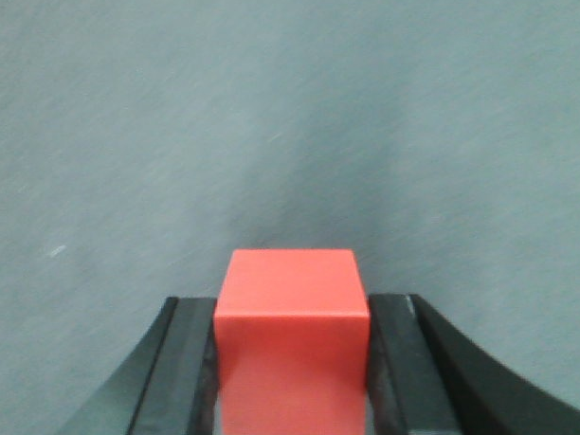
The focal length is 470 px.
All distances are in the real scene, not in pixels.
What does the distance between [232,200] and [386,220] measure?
0.10 metres

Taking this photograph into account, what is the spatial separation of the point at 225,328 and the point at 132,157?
214mm

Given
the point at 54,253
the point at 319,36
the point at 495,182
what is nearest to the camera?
the point at 54,253

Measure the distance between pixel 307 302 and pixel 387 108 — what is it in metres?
0.23

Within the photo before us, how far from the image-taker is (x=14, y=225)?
0.28 m

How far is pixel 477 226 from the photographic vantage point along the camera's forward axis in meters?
0.29

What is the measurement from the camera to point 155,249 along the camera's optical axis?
27.9cm

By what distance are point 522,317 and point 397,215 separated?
9.2cm

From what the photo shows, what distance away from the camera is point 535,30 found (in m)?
0.33

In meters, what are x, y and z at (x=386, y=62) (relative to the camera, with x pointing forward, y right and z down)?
(0.318, 0.066, -0.106)

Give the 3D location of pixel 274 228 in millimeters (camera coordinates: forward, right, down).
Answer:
(285, -9, 7)

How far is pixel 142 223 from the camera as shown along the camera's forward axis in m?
0.28

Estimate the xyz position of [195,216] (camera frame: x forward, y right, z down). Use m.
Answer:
(0.285, -0.057, -0.001)

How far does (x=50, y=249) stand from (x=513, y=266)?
0.28 meters

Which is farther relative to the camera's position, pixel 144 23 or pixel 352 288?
pixel 144 23

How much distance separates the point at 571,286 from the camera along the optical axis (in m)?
0.28

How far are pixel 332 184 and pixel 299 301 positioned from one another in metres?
0.19

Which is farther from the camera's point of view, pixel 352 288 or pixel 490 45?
pixel 490 45

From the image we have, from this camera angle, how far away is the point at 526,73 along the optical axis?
0.32 metres

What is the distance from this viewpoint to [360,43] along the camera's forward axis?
321 millimetres

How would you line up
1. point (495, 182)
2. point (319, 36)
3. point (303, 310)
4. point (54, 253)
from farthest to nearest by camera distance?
point (319, 36), point (495, 182), point (54, 253), point (303, 310)

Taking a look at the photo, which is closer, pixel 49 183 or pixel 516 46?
pixel 49 183

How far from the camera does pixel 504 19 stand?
1.083 ft
